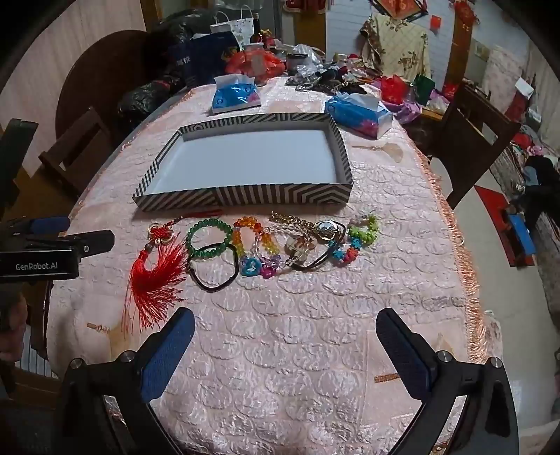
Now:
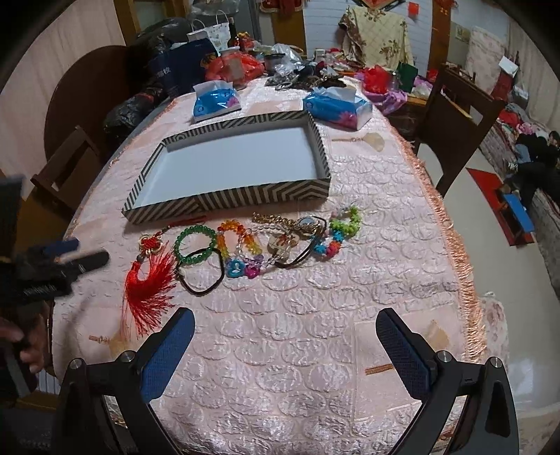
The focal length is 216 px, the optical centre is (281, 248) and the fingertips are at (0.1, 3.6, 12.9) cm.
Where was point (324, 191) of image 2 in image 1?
[345, 197]
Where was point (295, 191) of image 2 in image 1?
[316, 194]
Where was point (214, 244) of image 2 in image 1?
[229, 239]
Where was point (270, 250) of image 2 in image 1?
[288, 251]
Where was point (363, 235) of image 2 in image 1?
[380, 244]
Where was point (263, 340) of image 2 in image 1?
[275, 342]
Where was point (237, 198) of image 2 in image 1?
[256, 195]
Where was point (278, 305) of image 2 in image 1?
[293, 308]
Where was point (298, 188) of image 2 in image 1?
[319, 191]
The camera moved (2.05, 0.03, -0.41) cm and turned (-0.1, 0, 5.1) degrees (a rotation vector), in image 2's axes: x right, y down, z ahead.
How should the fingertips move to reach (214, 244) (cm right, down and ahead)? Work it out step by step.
In image 1: (229, 239)
Lens distortion: too large to triangulate
Depth by eye ≈ 26.6 cm
Right of the camera ≈ -8.6 cm
Down from the camera ≈ -0.6 cm
From the fingertips = (right, down, depth) - fingertips = (-8.6, -0.6, 26.6) - (0.1, 3.6, 12.9) = (-8.7, -4.2, 13.7) cm
Between the fingers? no
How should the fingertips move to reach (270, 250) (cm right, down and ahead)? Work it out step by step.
In image 1: (288, 251)
Lens distortion: small
With the camera's turn undone = (288, 251) rotated by (0.1, 0, -5.1) degrees = (288, 250)
Disparity in x = 288 - 270 = 18 px
Pixels from centre = 288 - 281 = 7 px
Depth = (focal length · move right - pixels from centre · move ahead) / disparity = (216 · 2.05 - 7 · (-0.41)) / 18 = (442.8 - (-2.87)) / 18 = 445.67 / 18 = 24.8 cm
Right of the camera = (x - centre x) · depth / focal length = (270 - 281) · 24.8 / 216 = -1.3 cm
Down from the camera = (y - centre y) · depth / focal length = (250 - 248) · 24.8 / 216 = 0.2 cm
From the fingertips = (right, down, depth) - fingertips = (-1.3, 0.2, 24.8) - (0.1, 3.6, 12.9) = (-1.4, -3.4, 11.9) cm
Between the fingers? no
